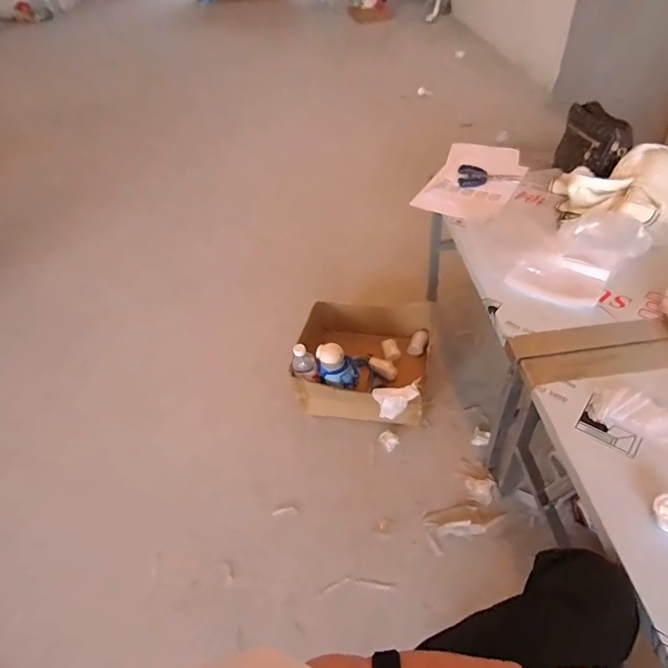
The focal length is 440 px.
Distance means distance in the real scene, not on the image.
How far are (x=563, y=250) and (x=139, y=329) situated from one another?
1.322m

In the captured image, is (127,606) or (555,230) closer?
(555,230)

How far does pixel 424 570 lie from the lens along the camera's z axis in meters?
0.958

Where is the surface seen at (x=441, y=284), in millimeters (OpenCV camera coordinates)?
(386, -172, 1564)

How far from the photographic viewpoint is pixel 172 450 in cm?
160.9

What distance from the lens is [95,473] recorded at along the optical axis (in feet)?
4.789

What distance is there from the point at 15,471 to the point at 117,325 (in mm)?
521

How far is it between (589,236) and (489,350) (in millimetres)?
486

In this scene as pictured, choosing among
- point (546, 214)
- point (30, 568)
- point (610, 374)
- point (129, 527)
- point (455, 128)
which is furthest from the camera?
point (455, 128)

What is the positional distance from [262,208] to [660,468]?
149.6 centimetres

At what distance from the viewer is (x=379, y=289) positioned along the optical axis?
69.36 inches

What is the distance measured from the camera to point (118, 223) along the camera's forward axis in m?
1.738

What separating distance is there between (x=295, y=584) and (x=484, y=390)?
0.718m

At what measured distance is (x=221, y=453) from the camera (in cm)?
169.8

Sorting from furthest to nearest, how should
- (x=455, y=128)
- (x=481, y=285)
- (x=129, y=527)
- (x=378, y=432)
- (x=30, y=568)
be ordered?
(x=455, y=128) → (x=129, y=527) → (x=30, y=568) → (x=378, y=432) → (x=481, y=285)

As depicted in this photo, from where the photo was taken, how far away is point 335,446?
4.010 ft

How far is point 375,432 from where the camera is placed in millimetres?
1223

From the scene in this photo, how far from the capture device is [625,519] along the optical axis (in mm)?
592

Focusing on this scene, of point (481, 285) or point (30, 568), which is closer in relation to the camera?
point (481, 285)

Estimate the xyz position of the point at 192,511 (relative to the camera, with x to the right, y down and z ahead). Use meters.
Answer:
(-0.520, 0.662, 1.640)

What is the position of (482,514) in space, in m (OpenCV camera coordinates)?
(0.361, 0.439, 1.023)

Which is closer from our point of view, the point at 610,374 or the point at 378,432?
the point at 610,374

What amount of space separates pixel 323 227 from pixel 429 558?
1.246m
